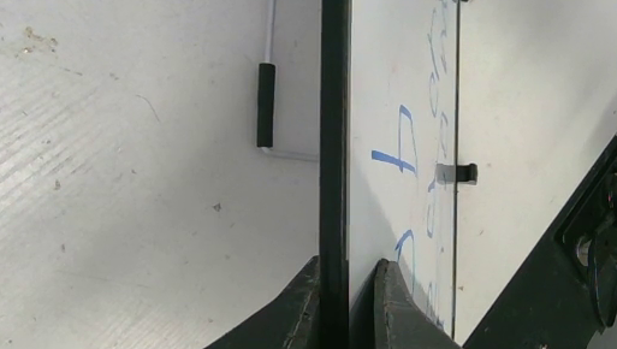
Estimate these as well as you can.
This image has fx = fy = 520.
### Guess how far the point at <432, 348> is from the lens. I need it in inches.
3.3 inches

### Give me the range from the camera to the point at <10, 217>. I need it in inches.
11.1 inches

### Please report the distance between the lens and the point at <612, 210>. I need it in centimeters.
49.0 centimeters

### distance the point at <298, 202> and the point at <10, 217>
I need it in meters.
0.161 meters

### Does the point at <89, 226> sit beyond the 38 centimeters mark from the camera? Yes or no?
No

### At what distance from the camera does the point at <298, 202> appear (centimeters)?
35.2 centimeters

